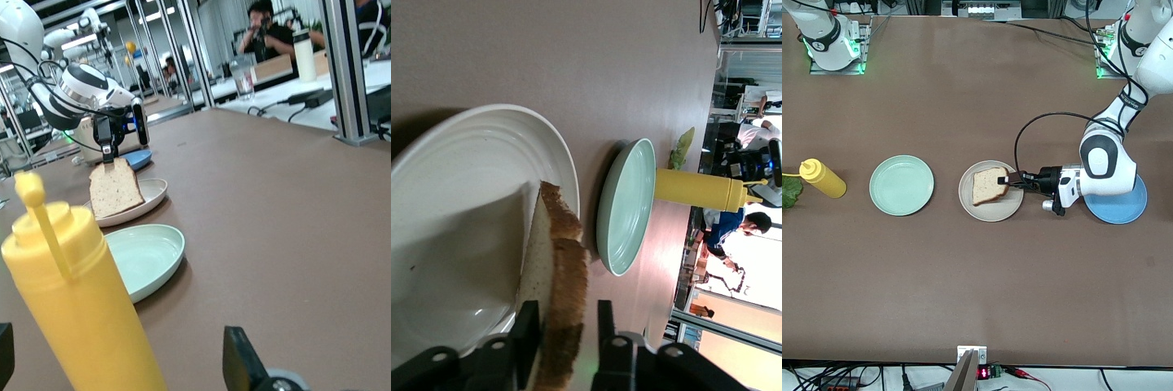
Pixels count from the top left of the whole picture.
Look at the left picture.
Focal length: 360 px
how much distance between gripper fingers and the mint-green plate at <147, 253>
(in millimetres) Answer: 339 millimetres
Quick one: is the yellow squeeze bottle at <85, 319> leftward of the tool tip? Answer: yes
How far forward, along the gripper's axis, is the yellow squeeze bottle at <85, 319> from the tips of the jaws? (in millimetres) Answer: 54 millimetres
